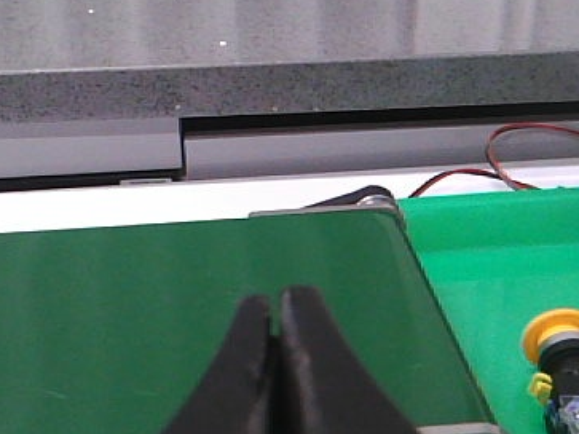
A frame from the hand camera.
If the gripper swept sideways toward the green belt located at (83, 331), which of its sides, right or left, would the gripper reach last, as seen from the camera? left
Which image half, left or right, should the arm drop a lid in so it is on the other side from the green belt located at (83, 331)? right
